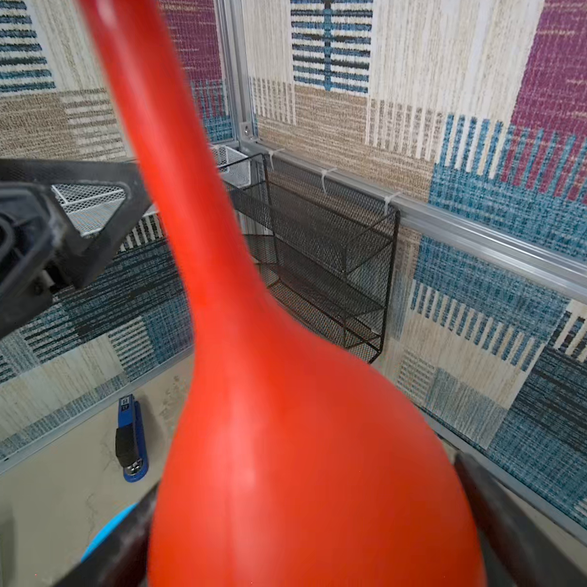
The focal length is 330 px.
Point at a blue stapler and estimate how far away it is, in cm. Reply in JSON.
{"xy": [132, 443], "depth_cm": 54.9}
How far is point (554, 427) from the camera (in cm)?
51.1
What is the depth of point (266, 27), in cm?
55.5
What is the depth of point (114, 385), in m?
0.73
